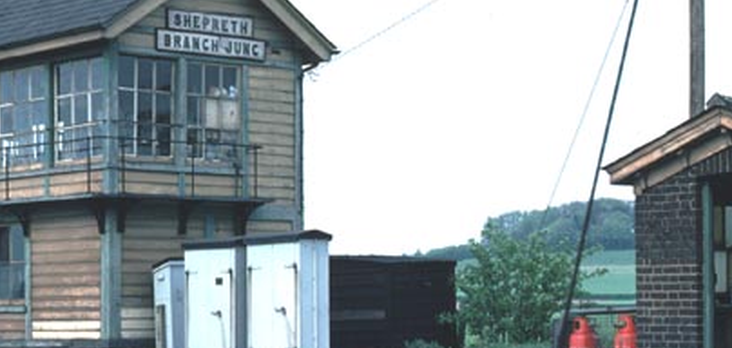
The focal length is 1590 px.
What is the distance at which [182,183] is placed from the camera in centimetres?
2598

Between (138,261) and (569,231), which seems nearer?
(138,261)

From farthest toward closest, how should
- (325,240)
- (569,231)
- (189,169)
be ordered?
(569,231) > (189,169) > (325,240)

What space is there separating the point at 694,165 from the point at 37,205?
12.2 meters

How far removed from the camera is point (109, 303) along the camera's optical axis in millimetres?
25208

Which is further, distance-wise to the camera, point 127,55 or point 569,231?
point 569,231

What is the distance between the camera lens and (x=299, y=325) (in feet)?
72.5

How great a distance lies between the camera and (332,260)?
2410 cm

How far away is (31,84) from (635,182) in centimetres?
1196

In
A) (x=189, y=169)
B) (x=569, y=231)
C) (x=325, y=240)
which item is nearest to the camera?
(x=325, y=240)

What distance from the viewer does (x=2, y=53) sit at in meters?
26.9

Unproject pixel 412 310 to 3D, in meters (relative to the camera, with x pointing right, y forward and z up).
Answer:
(0.73, 25.15, -2.16)

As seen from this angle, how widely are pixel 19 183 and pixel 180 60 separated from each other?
11.6 ft

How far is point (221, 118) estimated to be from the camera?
26776 millimetres

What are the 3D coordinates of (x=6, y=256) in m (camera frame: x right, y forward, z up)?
(-6.19, 27.45, -1.42)

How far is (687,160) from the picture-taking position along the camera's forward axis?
18.4 m

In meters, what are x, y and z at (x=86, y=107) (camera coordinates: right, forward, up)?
(-4.52, 25.81, 1.07)

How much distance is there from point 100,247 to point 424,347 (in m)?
5.42

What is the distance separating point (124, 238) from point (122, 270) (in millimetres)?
523

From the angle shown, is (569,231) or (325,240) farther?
(569,231)

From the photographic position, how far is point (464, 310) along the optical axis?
2629 centimetres

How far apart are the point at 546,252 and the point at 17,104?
9.34 m

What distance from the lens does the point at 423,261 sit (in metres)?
25.5
